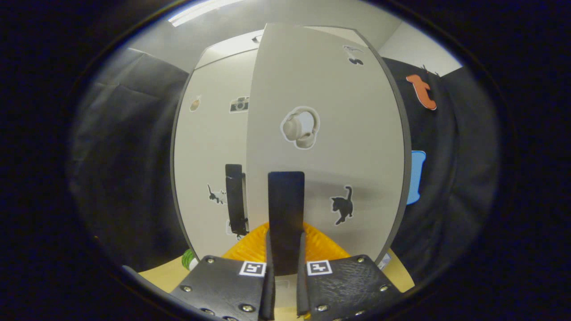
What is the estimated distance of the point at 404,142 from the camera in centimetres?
15.5

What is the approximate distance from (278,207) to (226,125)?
202mm

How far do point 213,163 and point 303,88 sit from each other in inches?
8.44

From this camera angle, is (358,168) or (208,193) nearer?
(358,168)

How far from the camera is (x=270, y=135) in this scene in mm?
173

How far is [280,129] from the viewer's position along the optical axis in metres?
0.17

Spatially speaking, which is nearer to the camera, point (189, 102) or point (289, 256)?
point (289, 256)

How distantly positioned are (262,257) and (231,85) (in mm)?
320

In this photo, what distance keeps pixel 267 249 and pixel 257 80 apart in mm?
229

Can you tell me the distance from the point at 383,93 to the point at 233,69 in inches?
11.89

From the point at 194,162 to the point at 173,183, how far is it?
4.12 inches

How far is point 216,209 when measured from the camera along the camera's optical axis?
9.84 inches

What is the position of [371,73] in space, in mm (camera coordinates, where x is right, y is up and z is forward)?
(137, 165, 153)

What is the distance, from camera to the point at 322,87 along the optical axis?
6.46 inches

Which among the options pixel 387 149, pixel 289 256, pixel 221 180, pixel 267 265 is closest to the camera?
pixel 267 265

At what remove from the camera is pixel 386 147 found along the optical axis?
0.523 ft

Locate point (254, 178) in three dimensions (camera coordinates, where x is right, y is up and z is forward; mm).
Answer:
(-40, -20, 177)

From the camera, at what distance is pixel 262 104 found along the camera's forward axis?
0.565 ft

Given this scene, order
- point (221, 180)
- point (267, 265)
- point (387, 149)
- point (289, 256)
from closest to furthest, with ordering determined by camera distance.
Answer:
point (267, 265), point (289, 256), point (387, 149), point (221, 180)

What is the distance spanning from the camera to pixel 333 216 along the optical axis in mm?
170

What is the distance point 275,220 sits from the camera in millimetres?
117

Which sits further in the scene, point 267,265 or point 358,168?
point 358,168

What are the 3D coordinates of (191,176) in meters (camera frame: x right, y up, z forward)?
(-0.202, -0.031, 0.256)
